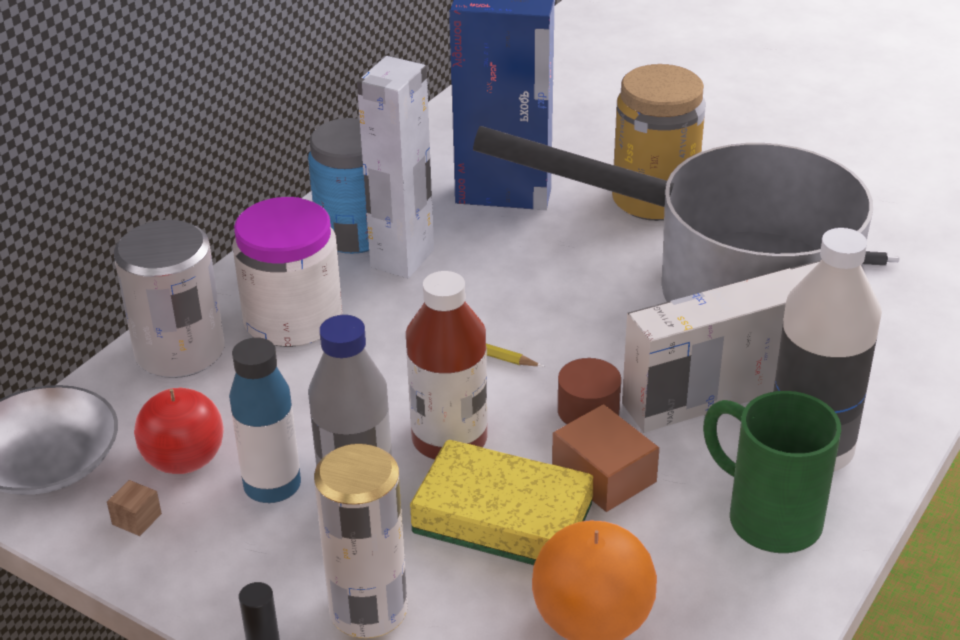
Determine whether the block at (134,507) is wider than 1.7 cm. Yes.
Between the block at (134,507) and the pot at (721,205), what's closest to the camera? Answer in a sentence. The closer one is the block.
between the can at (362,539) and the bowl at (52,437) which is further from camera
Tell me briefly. The bowl, I'd say.
